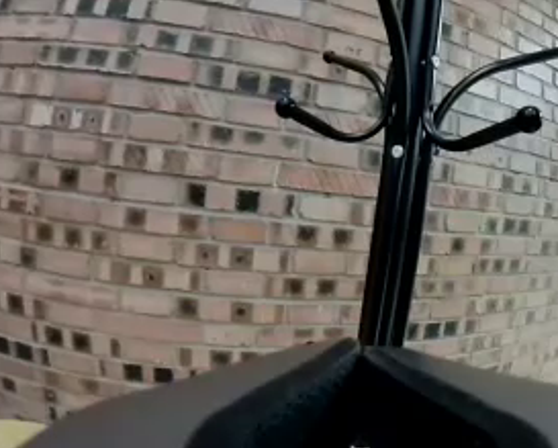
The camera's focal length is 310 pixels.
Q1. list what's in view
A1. Coat stand, brick wall, gripper fingers

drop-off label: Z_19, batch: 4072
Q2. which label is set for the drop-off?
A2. The drop-off label is Z_19.

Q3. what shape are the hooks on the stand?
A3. They're curved arms with rounded knobs at the ends.

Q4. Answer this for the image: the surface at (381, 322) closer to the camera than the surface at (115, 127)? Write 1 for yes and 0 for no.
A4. 1

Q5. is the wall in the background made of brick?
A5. Yes, it's brick.

